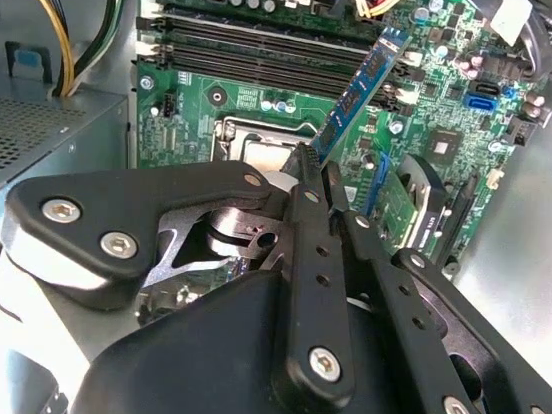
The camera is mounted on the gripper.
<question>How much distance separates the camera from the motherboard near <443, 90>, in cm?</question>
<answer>Depth: 23.6 cm.</answer>
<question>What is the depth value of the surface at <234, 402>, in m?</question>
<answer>I'd say 0.062 m.</answer>
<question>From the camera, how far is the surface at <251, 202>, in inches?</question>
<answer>4.5 in, roughly.</answer>
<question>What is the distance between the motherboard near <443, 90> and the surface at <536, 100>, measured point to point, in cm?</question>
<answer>The distance is about 5.2 cm.</answer>
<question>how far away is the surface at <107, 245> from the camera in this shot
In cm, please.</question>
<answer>Roughly 7.4 cm.</answer>
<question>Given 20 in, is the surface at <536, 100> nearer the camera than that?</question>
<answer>Yes</answer>
